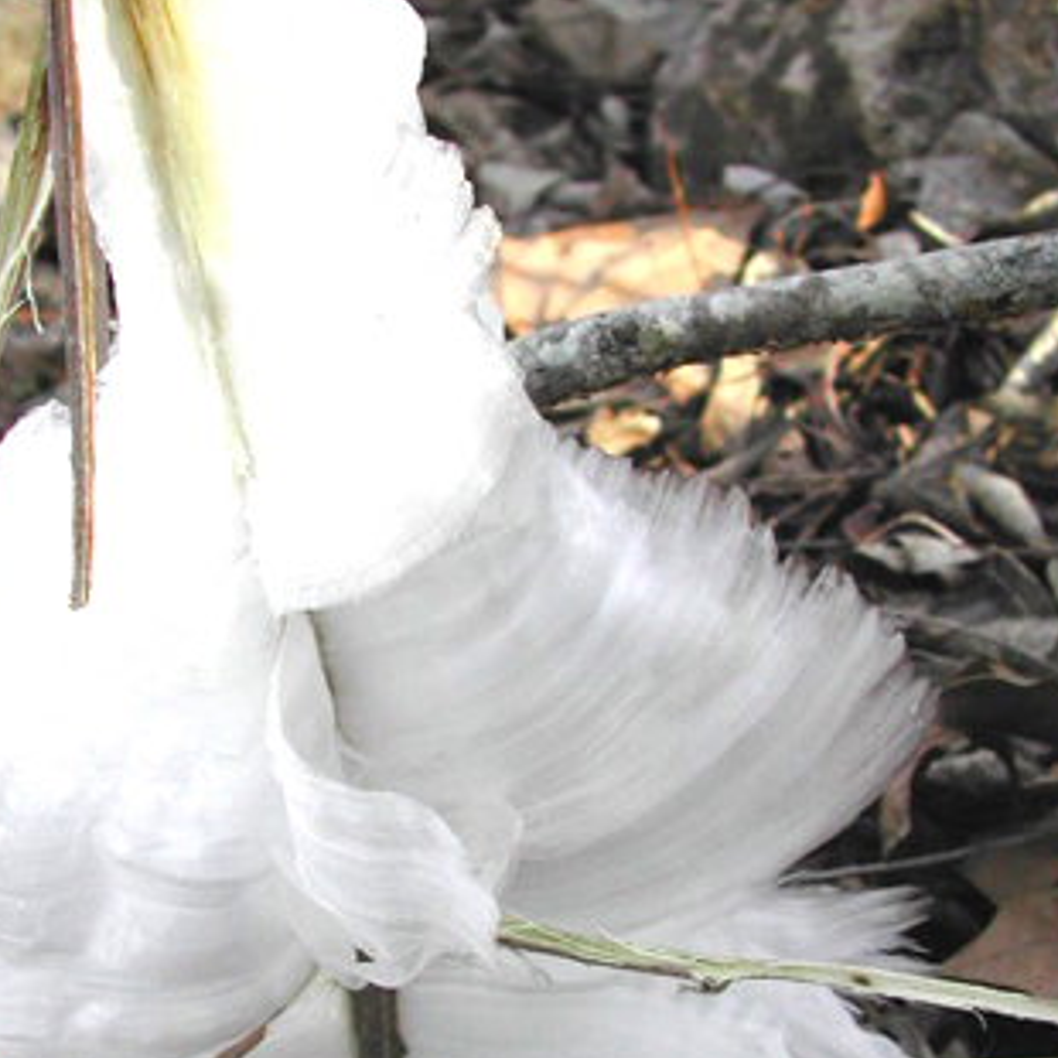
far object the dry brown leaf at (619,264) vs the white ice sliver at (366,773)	the dry brown leaf
